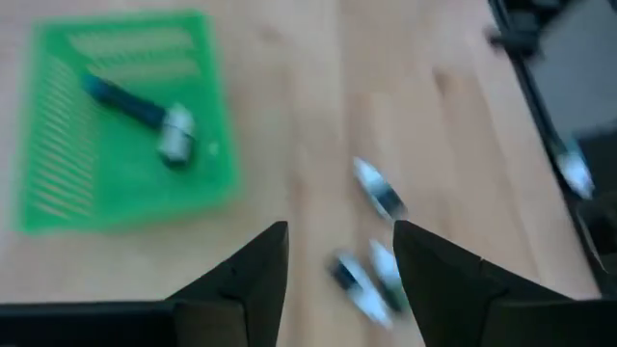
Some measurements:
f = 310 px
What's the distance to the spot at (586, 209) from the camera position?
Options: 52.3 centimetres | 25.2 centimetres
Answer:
25.2 centimetres
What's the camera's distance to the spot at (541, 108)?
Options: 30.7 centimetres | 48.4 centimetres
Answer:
30.7 centimetres
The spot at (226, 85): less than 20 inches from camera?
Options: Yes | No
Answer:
Yes
